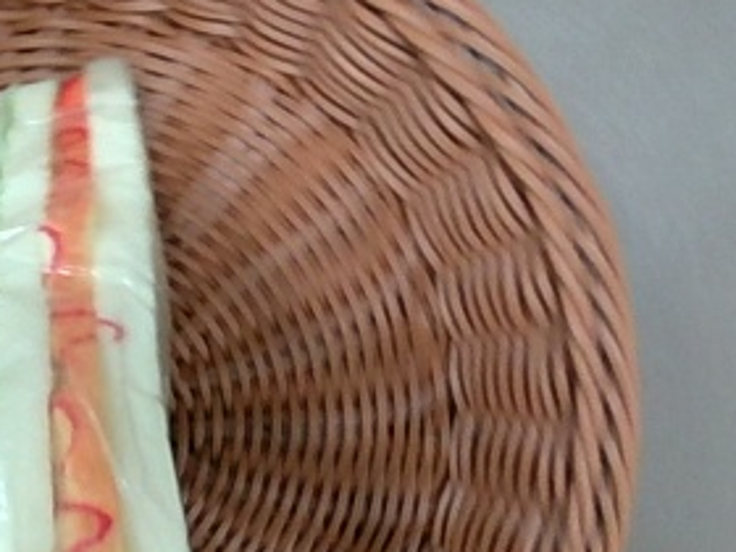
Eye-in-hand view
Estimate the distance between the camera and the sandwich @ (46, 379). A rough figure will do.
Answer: 19 centimeters
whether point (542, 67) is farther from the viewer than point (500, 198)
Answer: yes
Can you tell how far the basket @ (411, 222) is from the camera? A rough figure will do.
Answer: 28 centimeters
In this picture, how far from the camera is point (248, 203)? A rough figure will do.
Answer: 27 centimeters
